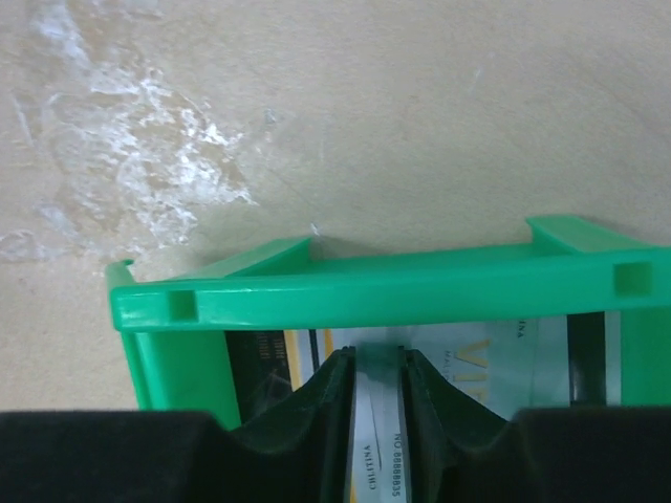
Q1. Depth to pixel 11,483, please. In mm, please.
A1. 32

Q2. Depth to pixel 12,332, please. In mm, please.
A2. 211

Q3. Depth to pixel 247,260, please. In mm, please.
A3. 129

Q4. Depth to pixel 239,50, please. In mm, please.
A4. 166

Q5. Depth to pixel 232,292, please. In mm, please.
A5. 95

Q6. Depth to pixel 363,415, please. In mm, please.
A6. 166

